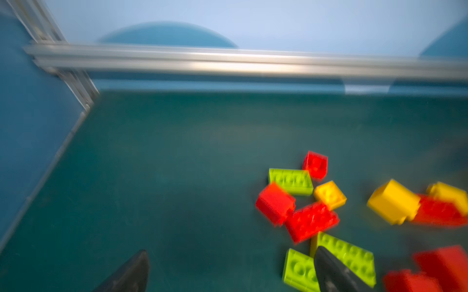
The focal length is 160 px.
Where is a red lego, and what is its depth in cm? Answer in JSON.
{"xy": [312, 219], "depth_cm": 21.5}
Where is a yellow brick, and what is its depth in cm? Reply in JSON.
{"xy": [327, 193], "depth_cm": 24.3}
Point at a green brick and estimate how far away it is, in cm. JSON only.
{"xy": [356, 258], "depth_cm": 19.1}
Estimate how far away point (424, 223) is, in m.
0.232
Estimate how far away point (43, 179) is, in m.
0.245
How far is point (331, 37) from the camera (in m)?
0.338
